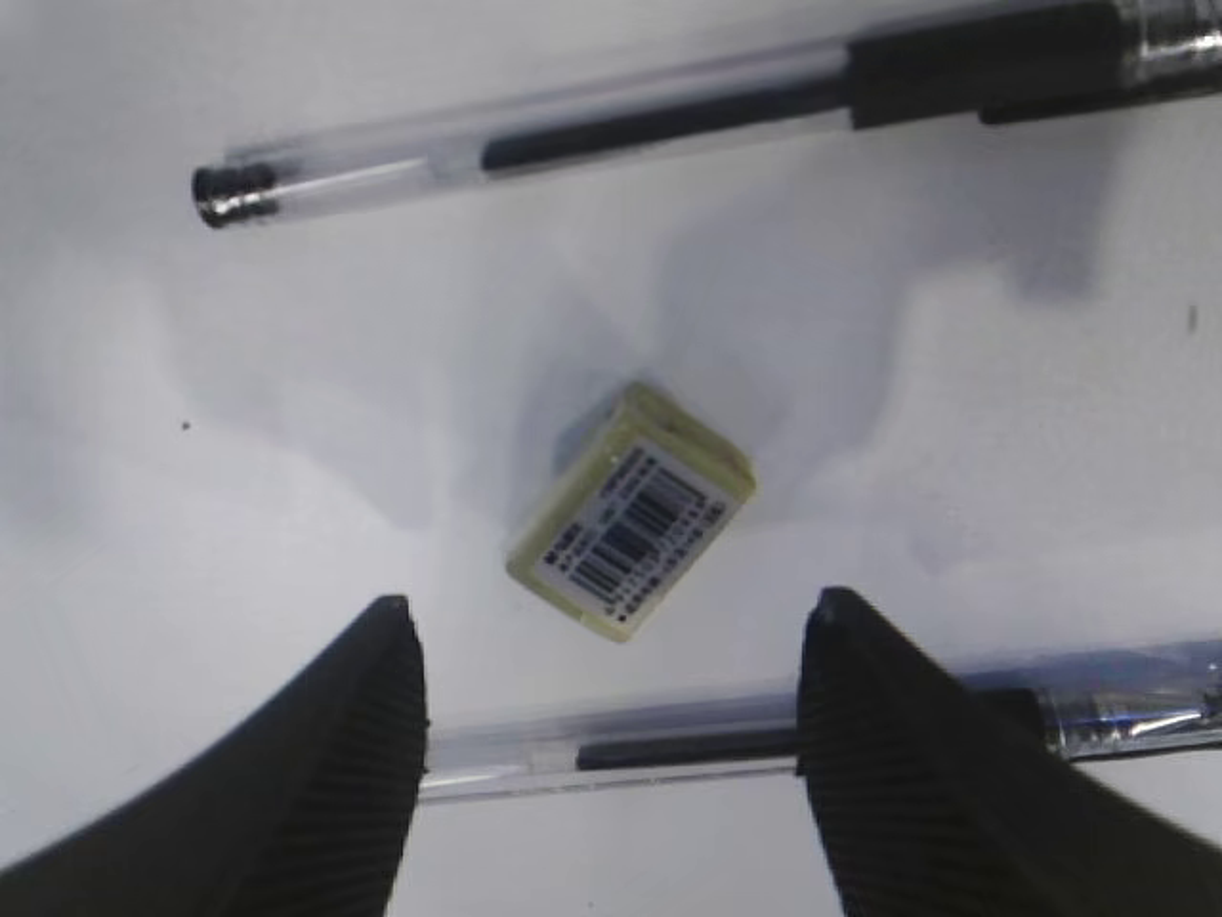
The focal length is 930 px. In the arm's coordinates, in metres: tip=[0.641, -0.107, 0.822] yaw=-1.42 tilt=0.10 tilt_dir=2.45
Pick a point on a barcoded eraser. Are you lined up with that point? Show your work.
Barcoded eraser: pixel (632, 509)
Going straight down, the gripper lands at: (611, 559)
Error right in the picture ≈ 0.003 m
Error up in the picture ≈ 0.008 m
Picture right, in the arm's axes = (cos(yaw), sin(yaw)) = (cos(-1.42), sin(-1.42)) = (0.150, -0.989)
Picture up, in the arm's axes = (-sin(yaw), cos(yaw)) = (0.989, 0.150)
Move = error right · picture right + error up · picture up = 0.003 · (0.150, -0.989) + 0.008 · (0.989, 0.150) = (0.008, -0.002) m
Target = tip + move = (0.641, -0.107) + (0.008, -0.002) = (0.649, -0.109) m
Length of the move = √(0.008² + (-0.002)²) = 0.008 m
Lined up (within 0.02 m)? 0.008 < 0.02, so yes
